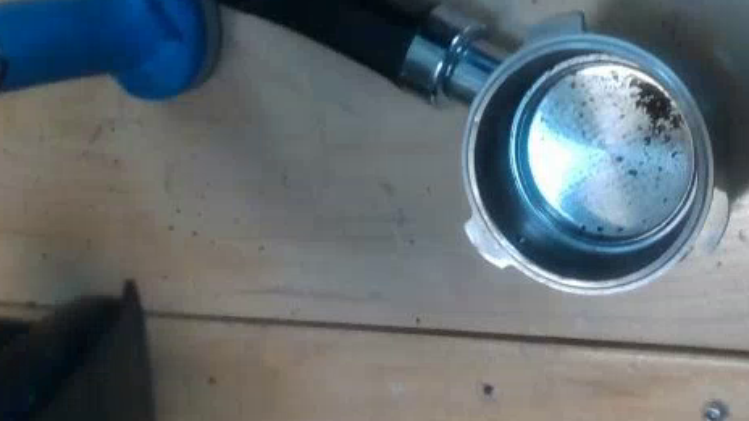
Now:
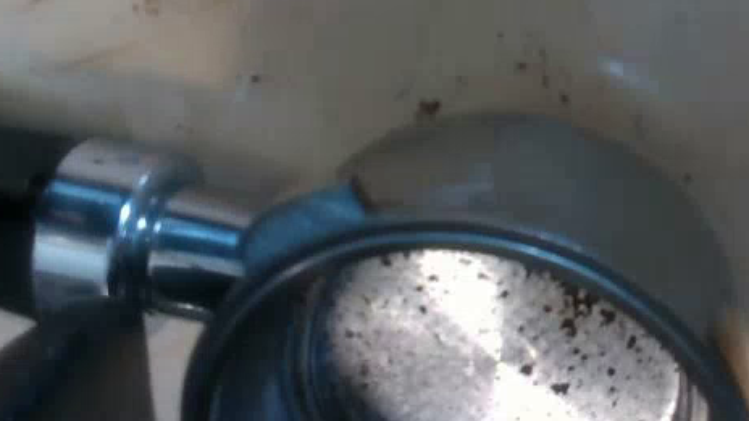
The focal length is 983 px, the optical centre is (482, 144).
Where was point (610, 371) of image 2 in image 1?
[659, 168]
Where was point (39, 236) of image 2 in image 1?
[415, 39]
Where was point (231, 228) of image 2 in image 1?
[502, 60]
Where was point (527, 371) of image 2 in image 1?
[619, 160]
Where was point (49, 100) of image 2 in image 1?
out of view
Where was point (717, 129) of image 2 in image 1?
out of view
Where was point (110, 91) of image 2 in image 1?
out of view
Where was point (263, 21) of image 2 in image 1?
out of view
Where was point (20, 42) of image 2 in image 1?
out of view
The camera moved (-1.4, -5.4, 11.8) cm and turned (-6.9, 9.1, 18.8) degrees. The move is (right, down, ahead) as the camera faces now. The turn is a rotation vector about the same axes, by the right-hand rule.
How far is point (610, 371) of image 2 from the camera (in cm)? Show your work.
In image 1: (659, 168)
Lens distortion: small
Corrected for the turn = (659, 168) rotated by (6.9, -9.1, -18.8) degrees = (483, 19)
Shift in y = 19 − 371 = -352 px
Pixels from centre = 19 − 144 = -125 px
Depth = (focal length × move down − pixels from centre × move ahead) ÷ shift = (983 × (-5.4) − (-125) × 11.8) ÷ (-352) = (-5308.2 − (-1475)) ÷ (-352) = -3833.2 ÷ (-352) = 10.9 cm
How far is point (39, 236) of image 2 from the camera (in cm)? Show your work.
In image 1: (415, 39)
Lens distortion: small
Corrected for the turn = (415, 39) rotated by (6.9, -9.1, -18.8) degrees = (203, -30)
Shift in y = -30 − 236 = -266 px
Pixels from centre = -30 − 144 = -174 px
Depth = (focal length × move down − pixels from centre × move ahead) ÷ shift = (983 × (-5.4) − (-174) × 11.8) ÷ (-266) = (-5308.2 − (-2053.2)) ÷ (-266) = -3255 ÷ (-266) = 12.2 cm
